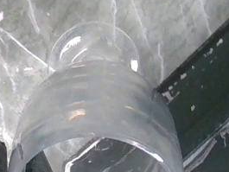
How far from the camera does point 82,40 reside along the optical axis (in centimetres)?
30.0

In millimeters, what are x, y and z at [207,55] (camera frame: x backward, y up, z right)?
(-330, 24, 74)

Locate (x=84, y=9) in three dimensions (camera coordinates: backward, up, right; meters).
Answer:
(-0.295, 0.060, -0.025)

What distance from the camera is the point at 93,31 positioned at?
30.1cm

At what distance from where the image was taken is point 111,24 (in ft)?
0.995

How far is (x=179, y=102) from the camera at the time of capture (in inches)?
13.09

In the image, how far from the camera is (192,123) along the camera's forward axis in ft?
1.115

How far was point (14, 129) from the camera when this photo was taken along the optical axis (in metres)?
0.301

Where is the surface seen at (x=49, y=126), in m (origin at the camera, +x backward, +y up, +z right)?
(-0.131, -0.014, -0.023)

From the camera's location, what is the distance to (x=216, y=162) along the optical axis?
353 mm

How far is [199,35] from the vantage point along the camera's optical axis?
1.066 feet

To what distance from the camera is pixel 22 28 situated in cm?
28.5
